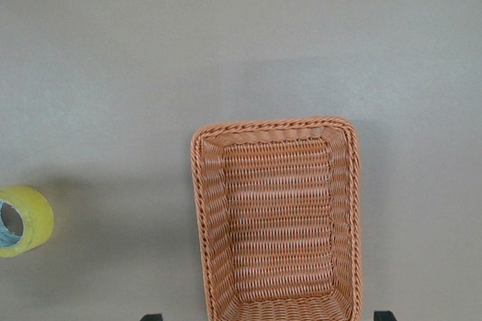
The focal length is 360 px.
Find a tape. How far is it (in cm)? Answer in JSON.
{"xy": [35, 229], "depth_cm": 55.7}
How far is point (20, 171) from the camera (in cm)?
58.5
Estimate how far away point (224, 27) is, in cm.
54.2
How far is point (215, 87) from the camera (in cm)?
55.8
